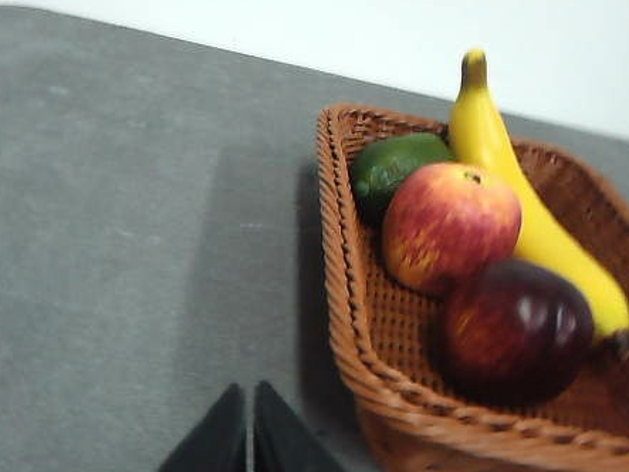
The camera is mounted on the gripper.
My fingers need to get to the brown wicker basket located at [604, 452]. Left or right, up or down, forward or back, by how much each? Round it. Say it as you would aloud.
Twelve centimetres right / seven centimetres down / seven centimetres forward.
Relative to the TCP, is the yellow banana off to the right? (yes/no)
Yes.
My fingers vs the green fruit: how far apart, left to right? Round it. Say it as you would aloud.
Eight centimetres right.
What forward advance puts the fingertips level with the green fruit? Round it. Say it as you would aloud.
Twenty-eight centimetres.
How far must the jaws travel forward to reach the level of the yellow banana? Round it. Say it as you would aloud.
Thirty centimetres.
